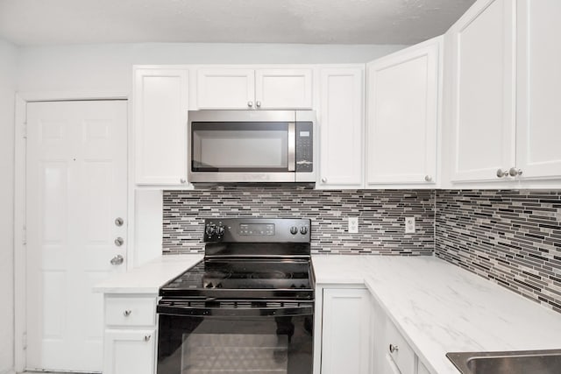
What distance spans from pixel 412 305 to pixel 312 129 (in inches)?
40.8

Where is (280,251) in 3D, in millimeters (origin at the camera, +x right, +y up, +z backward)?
(-3, -450, -2029)

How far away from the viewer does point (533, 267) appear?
123 centimetres

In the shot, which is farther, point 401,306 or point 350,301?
point 350,301

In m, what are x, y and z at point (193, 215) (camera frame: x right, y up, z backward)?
(-0.63, -0.21, -2.12)

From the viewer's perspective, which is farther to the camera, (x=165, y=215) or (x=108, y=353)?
(x=165, y=215)

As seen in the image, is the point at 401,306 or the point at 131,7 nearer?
the point at 401,306

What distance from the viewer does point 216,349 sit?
1.39 metres

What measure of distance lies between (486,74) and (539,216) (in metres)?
0.63

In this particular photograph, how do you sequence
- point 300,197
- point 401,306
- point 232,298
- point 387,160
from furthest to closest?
point 300,197 → point 387,160 → point 232,298 → point 401,306

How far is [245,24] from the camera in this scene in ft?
6.15

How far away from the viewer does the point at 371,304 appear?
1470mm

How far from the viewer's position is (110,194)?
222 cm

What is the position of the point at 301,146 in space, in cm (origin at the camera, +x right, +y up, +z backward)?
(12, 24, -171)

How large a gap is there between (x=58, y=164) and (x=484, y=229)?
2.90 m

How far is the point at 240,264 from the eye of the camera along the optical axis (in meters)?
1.94

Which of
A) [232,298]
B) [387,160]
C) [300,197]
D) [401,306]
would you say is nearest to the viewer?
[401,306]

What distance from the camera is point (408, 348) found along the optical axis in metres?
0.98

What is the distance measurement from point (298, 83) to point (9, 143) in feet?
7.21

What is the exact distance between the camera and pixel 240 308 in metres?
1.38

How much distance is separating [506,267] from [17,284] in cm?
319

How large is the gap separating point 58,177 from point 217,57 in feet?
5.00

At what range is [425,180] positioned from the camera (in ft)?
5.17
